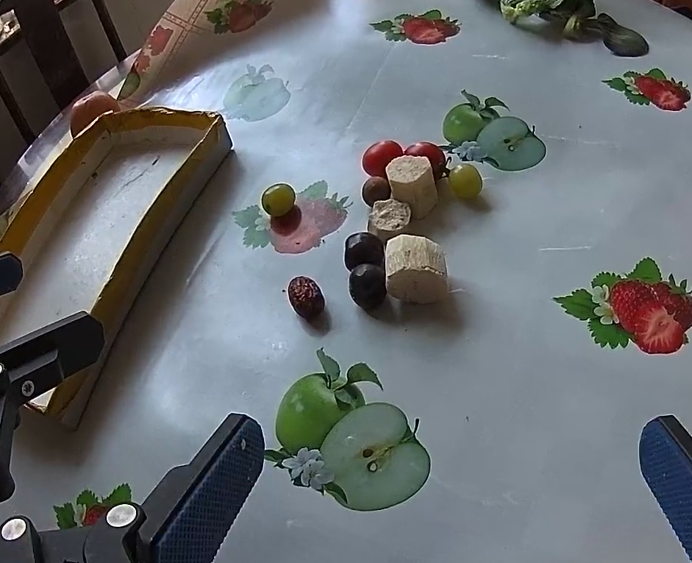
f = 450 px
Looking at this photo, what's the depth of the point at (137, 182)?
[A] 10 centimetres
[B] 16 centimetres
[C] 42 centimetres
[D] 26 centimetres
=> C
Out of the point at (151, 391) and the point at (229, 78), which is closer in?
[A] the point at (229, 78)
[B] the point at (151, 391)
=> B
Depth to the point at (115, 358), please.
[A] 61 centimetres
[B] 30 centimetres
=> B
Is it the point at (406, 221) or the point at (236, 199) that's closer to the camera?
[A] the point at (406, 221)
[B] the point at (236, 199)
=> A
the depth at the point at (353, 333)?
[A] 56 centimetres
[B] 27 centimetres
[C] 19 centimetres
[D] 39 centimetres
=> B
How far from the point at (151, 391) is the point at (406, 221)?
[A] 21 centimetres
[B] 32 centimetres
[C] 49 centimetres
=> A
